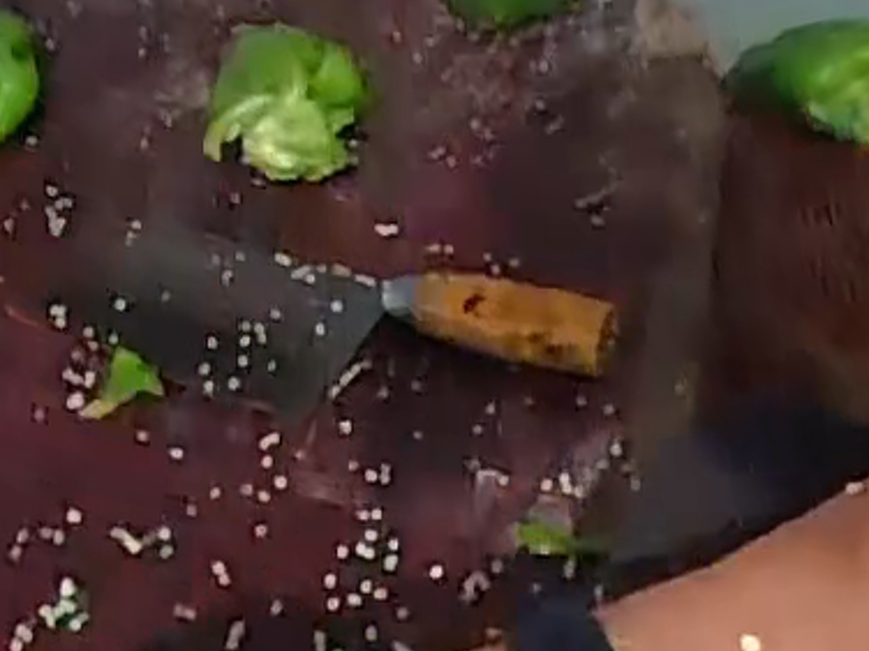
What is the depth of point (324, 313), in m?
0.560
